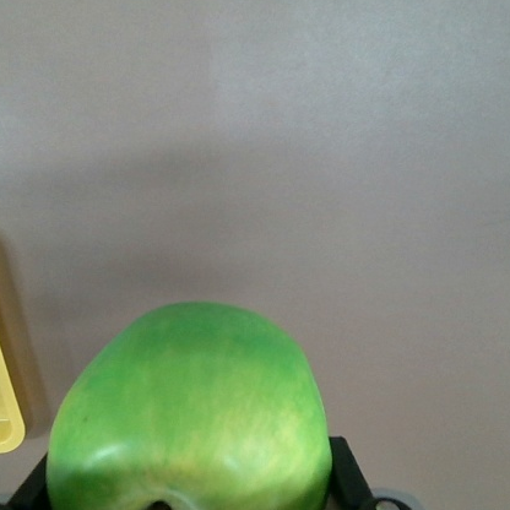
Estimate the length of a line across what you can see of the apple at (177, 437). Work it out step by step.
Real span ≈ 7.3 cm
Endpoints: (50, 437), (327, 437)
Span in the image = 327 - 50 = 277 px
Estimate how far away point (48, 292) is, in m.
0.496
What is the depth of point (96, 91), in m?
0.427
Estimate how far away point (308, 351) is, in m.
0.503
